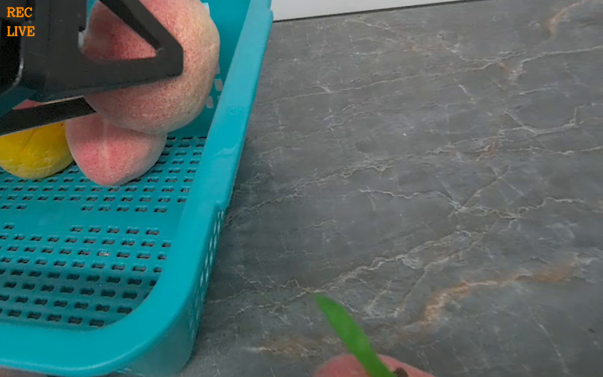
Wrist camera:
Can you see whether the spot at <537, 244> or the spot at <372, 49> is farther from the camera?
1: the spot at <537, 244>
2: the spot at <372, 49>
2
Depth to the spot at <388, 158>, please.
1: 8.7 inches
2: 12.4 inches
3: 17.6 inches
2
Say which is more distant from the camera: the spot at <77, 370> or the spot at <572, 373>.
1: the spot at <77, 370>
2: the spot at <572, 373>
2
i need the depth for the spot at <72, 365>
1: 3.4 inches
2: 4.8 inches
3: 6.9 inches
2
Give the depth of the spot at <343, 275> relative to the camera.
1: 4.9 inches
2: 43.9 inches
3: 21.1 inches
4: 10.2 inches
4
